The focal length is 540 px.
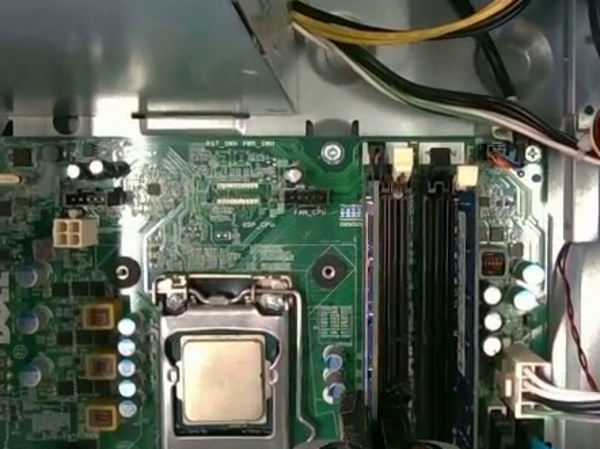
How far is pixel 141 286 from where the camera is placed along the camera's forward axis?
0.663 feet

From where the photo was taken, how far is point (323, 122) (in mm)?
204

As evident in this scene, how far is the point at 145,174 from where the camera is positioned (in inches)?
7.88

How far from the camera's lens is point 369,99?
202 mm

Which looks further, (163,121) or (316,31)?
(163,121)

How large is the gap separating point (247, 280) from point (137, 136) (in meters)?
0.066

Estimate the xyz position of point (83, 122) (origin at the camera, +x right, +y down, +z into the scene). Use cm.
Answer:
(-8.1, -3.8, 20.6)

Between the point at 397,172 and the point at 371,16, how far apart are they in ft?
0.214

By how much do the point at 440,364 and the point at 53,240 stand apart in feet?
0.480

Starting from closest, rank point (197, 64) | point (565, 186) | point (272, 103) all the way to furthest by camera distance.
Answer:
1. point (197, 64)
2. point (272, 103)
3. point (565, 186)

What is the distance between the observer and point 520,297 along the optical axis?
18.6 cm

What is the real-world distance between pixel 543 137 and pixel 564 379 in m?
0.093

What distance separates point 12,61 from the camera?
120 millimetres

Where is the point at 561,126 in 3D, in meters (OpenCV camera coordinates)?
(0.100, -0.037, 0.197)

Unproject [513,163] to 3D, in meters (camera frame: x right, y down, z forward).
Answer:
(0.074, -0.021, 0.180)

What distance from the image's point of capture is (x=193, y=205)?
0.200 meters

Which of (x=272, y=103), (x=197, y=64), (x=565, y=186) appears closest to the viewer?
(x=197, y=64)

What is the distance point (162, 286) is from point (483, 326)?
11.5cm

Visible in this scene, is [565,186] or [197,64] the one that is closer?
[197,64]

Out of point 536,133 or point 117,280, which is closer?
point 536,133

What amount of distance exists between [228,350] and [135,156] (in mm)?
78

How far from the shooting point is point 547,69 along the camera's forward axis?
197 millimetres

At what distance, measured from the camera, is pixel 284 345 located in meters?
0.196
